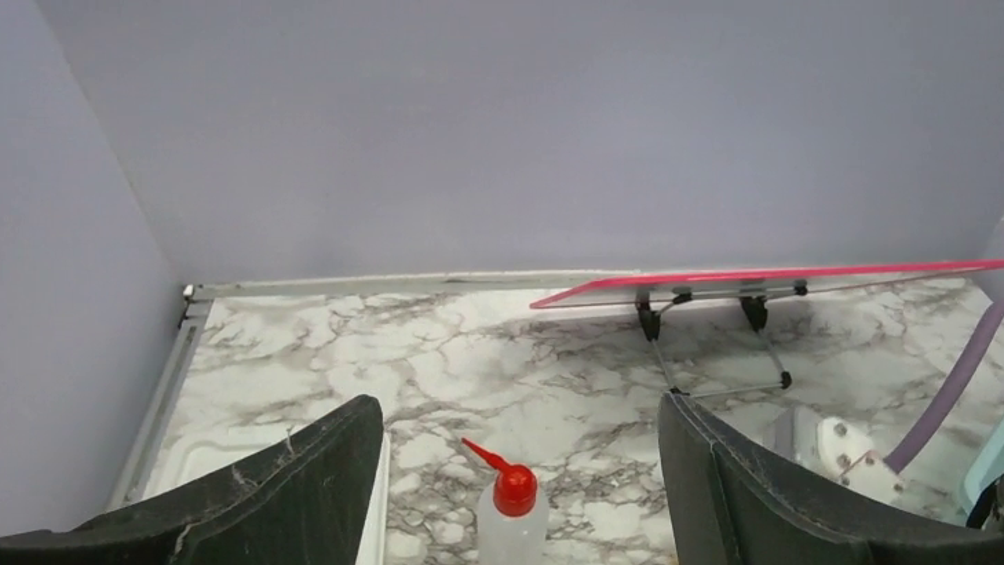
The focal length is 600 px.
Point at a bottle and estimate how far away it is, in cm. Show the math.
Pixel: (511, 503)
Opposite edges: (477, 513), (548, 504)
Size in pixels = sqrt((548 - 477)**2 + (513 - 504)**2) = 72 px
Actual size ~ 5.7 cm
Distance from the camera = focal length * actual size / size in pixels = 600 * 5.7 / 72 = 47.5 cm
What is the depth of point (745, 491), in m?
0.087
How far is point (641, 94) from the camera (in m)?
0.680
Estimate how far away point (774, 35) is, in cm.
65.0
